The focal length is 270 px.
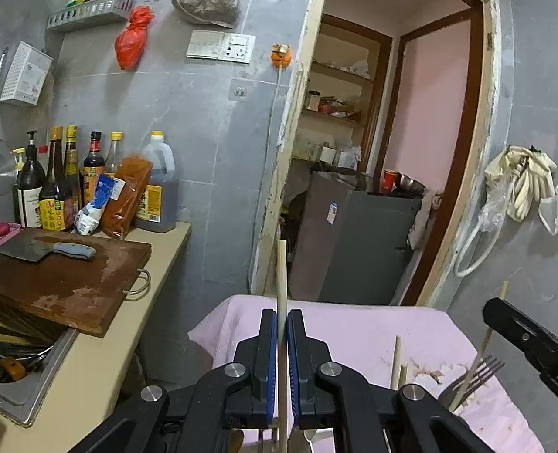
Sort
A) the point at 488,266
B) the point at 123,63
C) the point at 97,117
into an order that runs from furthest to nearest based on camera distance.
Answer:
the point at 488,266 > the point at 97,117 > the point at 123,63

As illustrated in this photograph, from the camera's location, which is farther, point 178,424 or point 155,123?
point 155,123

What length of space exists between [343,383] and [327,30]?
2.304m

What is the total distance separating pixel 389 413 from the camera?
58mm

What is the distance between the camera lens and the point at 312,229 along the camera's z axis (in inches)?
58.80

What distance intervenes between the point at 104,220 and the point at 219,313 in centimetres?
38.1

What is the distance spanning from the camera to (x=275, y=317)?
0.112 metres

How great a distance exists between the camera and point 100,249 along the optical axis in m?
0.443

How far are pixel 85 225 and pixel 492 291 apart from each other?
130.0cm

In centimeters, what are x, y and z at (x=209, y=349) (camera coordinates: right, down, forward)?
(-12.1, 20.9, 41.7)

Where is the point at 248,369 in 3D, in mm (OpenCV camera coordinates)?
(-10, 45, 77)

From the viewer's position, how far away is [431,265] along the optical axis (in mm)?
976

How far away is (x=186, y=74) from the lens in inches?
23.49

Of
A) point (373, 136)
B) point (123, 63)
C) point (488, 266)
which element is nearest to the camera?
point (123, 63)

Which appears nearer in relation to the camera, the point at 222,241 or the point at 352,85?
the point at 222,241

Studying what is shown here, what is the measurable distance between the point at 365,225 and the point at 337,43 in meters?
1.580

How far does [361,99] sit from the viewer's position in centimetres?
194.9

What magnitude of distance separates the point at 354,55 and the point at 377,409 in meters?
2.351

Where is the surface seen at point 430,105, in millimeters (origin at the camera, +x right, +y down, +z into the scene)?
(888, -742, 1300)

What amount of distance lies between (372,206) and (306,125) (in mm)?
1084

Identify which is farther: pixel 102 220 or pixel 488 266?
pixel 488 266

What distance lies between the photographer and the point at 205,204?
72.8 centimetres

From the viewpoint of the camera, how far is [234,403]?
6.6 centimetres
